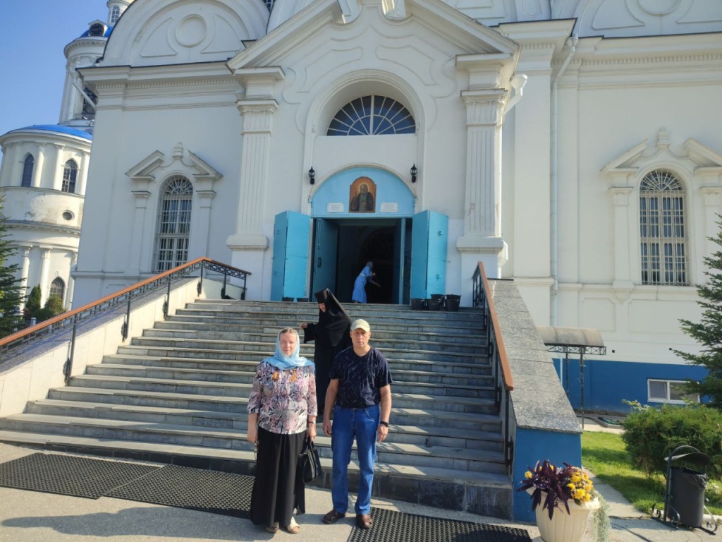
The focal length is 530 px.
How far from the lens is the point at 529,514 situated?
4.93 m

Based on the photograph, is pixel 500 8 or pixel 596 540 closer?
pixel 596 540

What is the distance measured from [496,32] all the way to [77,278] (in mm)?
14128

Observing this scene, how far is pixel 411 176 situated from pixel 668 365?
7.95 m

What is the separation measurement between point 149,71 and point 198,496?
1565cm

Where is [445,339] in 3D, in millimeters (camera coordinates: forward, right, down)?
(8906, 1425, 1151)

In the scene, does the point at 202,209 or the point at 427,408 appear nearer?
the point at 427,408

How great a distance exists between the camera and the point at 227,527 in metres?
4.36

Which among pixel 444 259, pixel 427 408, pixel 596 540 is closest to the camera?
pixel 596 540

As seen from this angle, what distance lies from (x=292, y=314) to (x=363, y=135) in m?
5.64

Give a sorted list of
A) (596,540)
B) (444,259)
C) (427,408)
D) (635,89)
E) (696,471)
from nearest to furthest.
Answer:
1. (596,540)
2. (696,471)
3. (427,408)
4. (444,259)
5. (635,89)

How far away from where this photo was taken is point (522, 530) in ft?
15.3

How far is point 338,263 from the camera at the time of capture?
48.8ft

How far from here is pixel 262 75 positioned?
1368 cm

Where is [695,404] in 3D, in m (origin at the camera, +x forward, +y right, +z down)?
(7.68, 4.88, 1.94)

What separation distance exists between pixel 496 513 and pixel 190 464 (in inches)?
131

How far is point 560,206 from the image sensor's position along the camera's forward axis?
14.4 metres

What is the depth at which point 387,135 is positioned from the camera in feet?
44.1

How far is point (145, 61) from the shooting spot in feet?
58.1

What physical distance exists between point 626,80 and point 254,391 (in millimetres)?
14397

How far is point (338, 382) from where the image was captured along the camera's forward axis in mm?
4637

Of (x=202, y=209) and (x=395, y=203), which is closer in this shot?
(x=395, y=203)

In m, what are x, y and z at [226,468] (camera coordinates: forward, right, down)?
(5.78, -1.47, 2.16)
